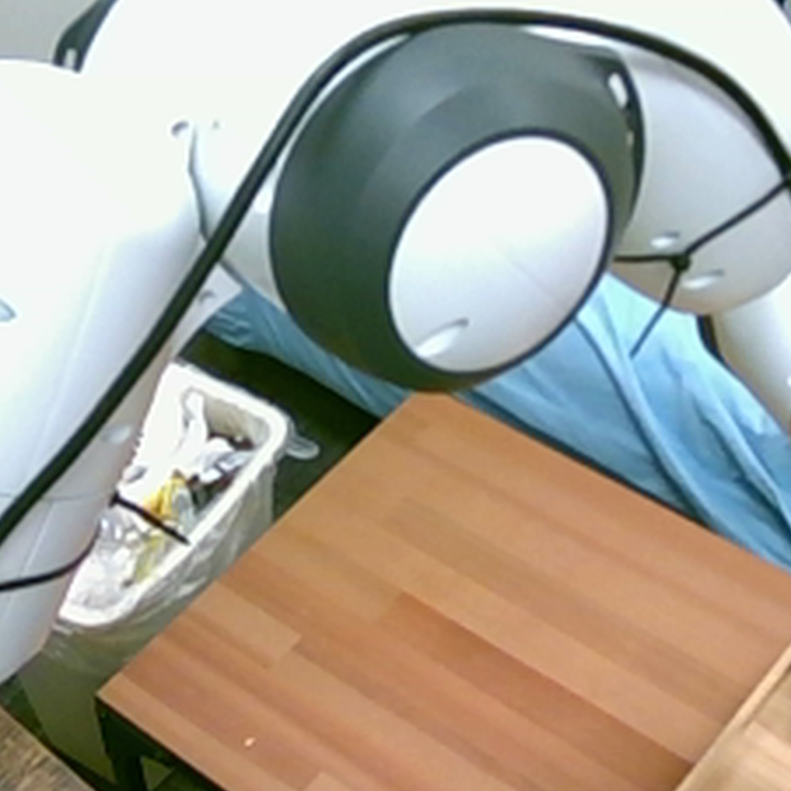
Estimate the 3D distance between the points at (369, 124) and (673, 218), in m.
0.16
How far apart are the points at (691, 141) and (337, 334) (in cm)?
15.3
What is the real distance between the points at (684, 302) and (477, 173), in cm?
20.1
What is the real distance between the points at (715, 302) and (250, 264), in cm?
20.3
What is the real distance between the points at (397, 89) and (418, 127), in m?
0.02
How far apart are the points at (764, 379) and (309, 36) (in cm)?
40.7
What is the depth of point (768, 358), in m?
0.72
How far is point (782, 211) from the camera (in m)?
0.49
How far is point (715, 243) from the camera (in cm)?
49.6
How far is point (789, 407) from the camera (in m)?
0.71
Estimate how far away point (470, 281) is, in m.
0.37
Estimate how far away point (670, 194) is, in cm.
47.4
